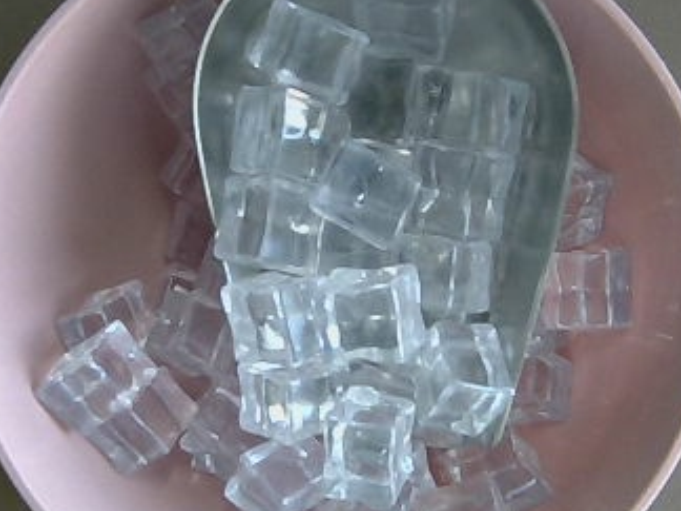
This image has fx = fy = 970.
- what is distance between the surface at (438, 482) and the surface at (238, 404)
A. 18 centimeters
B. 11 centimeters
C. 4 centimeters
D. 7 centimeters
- D
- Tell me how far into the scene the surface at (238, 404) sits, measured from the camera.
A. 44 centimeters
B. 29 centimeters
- B
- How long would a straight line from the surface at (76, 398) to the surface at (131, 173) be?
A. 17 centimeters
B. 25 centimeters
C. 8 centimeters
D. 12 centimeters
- C
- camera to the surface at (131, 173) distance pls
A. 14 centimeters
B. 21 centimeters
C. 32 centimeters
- C
